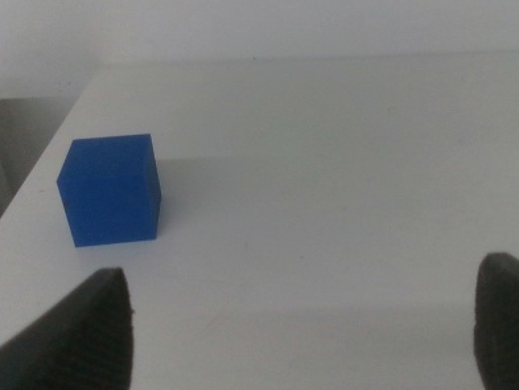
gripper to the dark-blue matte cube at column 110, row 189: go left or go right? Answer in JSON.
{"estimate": "left"}
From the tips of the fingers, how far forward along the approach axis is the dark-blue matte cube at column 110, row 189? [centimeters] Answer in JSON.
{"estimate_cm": 23.3}
